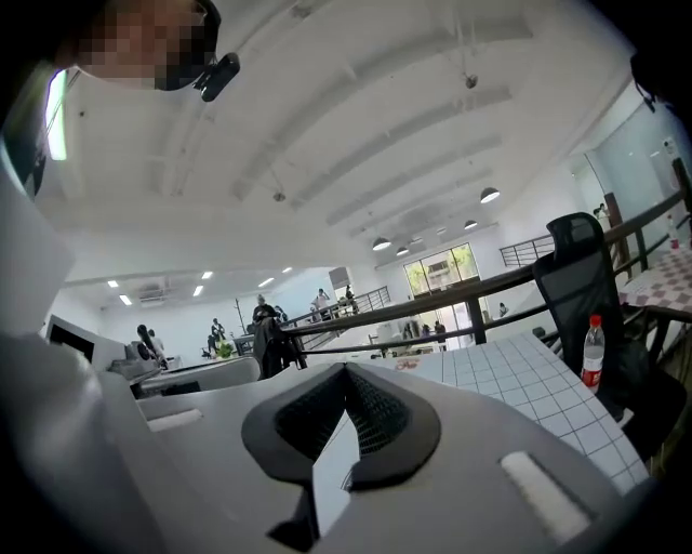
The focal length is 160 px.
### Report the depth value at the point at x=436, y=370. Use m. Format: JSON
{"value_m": 0.584}

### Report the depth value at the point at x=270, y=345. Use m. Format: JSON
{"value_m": 1.259}

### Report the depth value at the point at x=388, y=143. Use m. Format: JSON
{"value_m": 2.527}

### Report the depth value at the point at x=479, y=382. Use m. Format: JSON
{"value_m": 0.404}

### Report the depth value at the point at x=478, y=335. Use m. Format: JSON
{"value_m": 0.687}

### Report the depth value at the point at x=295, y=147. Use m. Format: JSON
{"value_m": 2.218}

